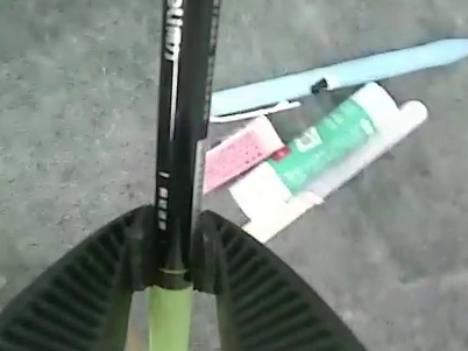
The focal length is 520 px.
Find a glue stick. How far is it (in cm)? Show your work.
Location: (369, 112)
Edges: (239, 206), (390, 96)
Size in the image = sqrt((390 - 239)**2 + (206 - 96)**2) = 187 px
Physical size ~ 8.4 cm
Distance = focal length * physical size / size in the image = 520 * 8.4 / 187 = 23.4 cm
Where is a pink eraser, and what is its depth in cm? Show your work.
Location: (255, 142)
Edges: (225, 140), (246, 171)
Size in the image = sqrt((246 - 225)**2 + (171 - 140)**2) = 37 px
Physical size ~ 1.7 cm
Distance = focal length * physical size / size in the image = 520 * 1.7 / 37 = 23.9 cm
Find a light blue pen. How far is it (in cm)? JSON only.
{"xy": [268, 96], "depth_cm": 23.8}
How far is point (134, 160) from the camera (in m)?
0.243
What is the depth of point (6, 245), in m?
0.247
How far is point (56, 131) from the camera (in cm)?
23.7
